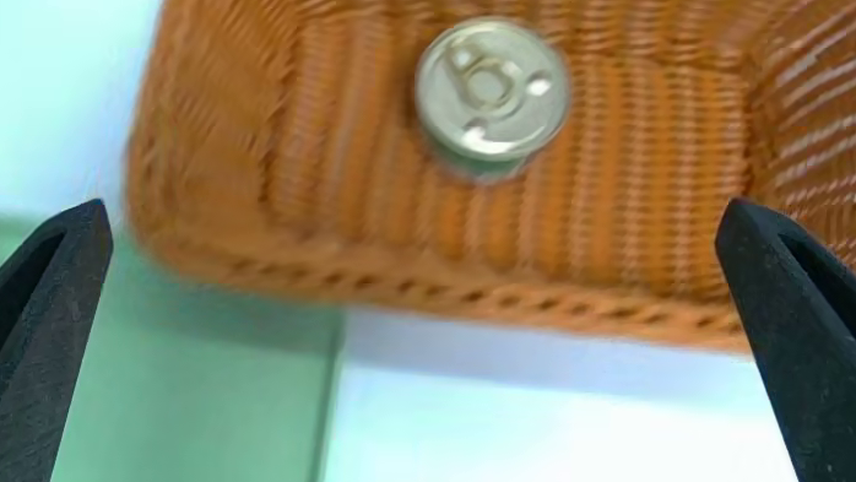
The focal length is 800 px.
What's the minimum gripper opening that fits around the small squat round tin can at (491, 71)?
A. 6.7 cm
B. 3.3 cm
A
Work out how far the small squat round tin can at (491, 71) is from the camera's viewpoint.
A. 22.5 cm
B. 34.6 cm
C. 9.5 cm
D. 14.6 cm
B
